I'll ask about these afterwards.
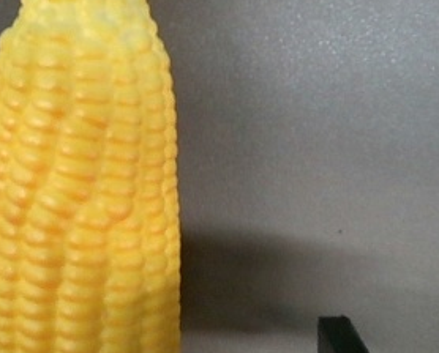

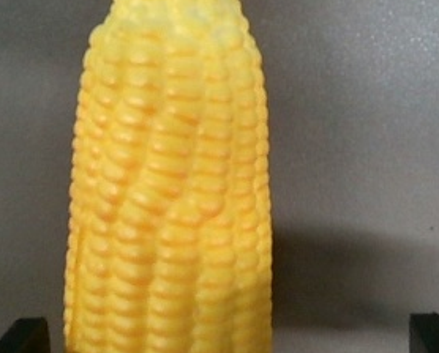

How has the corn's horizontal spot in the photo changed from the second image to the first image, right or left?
left

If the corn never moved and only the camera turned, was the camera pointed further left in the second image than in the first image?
yes

